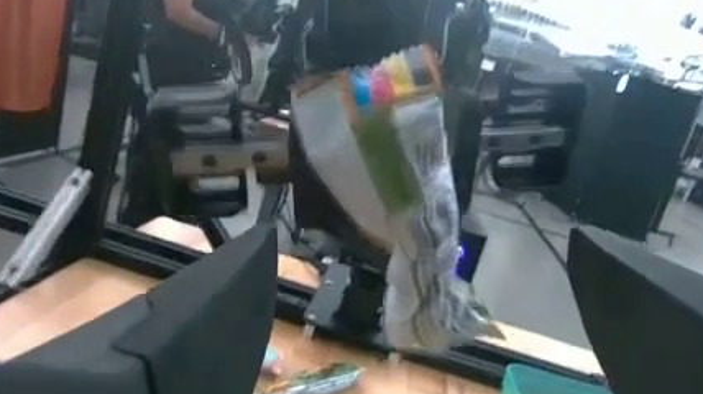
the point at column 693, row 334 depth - 6.9 cm.
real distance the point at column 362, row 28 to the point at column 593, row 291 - 15.3 cm.
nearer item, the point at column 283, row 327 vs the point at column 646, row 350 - The point at column 646, row 350.
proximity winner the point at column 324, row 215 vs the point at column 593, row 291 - The point at column 593, row 291.
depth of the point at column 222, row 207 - 22.7 cm.
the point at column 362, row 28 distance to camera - 21.5 cm.
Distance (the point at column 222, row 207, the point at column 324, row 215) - 5.2 cm.
